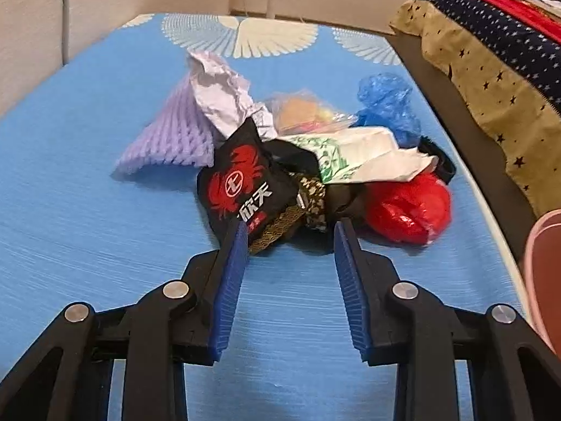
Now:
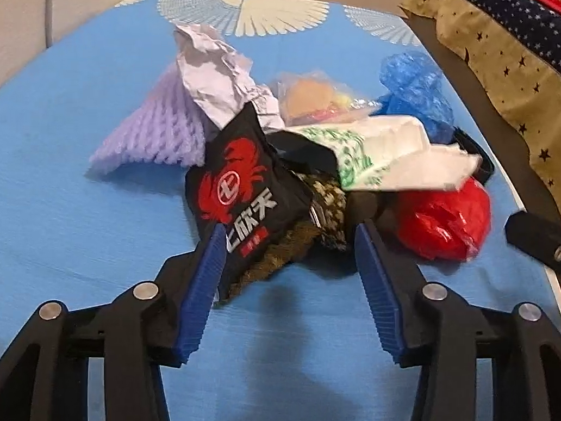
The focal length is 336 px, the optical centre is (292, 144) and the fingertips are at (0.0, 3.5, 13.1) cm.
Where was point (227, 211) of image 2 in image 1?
[233, 201]
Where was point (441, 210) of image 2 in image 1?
[404, 201]
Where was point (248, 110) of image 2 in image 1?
[249, 123]
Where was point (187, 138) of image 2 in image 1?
[200, 145]
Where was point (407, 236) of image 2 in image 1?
[374, 221]
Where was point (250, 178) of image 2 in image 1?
[252, 175]
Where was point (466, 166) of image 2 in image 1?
[419, 164]
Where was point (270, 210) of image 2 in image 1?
[267, 198]
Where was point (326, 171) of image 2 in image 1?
[311, 170]
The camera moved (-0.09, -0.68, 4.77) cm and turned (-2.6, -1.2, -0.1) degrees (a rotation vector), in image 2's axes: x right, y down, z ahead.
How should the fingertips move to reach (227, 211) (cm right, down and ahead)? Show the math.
Match in image 1: (233, 201)
Lens distortion: small
Corrected for the turn = (233, 201) rotated by (2.6, 1.2, 0.1) degrees = (241, 185)
Disparity in y = 185 - 211 = -26 px
Pixels from centre = 185 - 144 = 41 px
Depth = (focal length · move down - pixels from centre · move ahead) / disparity = (336 · (-0.68) - 41 · 4.77) / (-26) = (-228.48 - 195.57) / (-26) = -424.05 / (-26) = 16.3 cm
Right of the camera ≈ -3.2 cm
Down from the camera ≈ 3.4 cm
From the fingertips = (right, down, depth) - fingertips = (-3.2, 3.4, 16.3) - (0.0, 3.5, 13.1) = (-3.2, -0.1, 3.2) cm
Between the fingers? no
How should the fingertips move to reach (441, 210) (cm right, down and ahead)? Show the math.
Match in image 1: (404, 201)
Lens distortion: too large to triangulate
Depth by eye ≈ 16.6 cm
Right of the camera ≈ 8.0 cm
Down from the camera ≈ 3.6 cm
From the fingertips = (right, down, depth) - fingertips = (8.0, 3.6, 16.6) - (0.0, 3.5, 13.1) = (8.0, 0.1, 3.5) cm
Between the fingers? no
